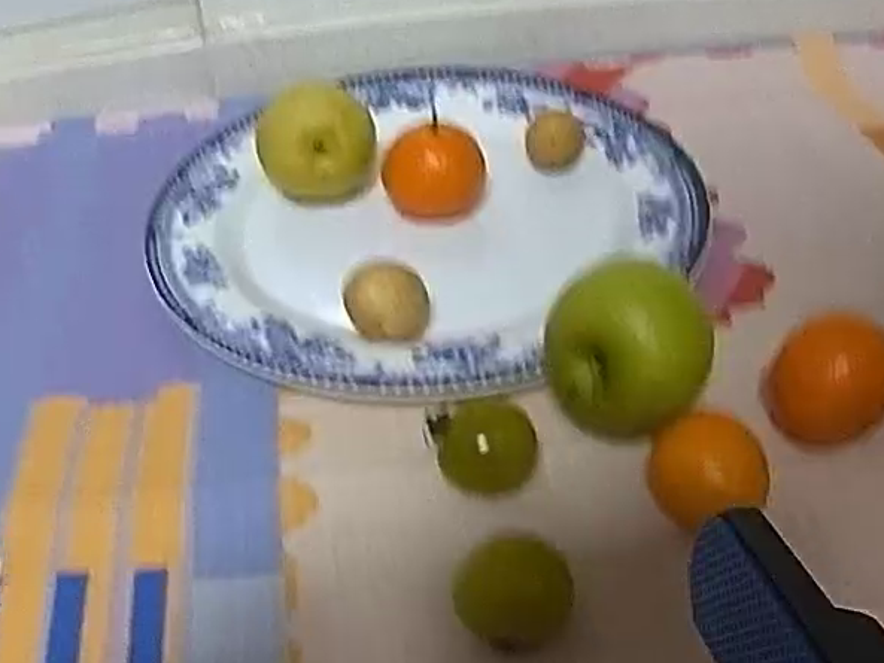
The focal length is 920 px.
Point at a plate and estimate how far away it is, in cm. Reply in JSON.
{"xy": [249, 268], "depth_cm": 34.6}
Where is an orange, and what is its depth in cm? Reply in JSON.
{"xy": [829, 377], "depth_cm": 23.1}
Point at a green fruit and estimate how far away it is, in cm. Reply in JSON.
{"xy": [631, 343], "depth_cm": 23.2}
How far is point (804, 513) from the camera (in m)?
0.230
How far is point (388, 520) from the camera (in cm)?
25.0
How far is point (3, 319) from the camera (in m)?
0.344
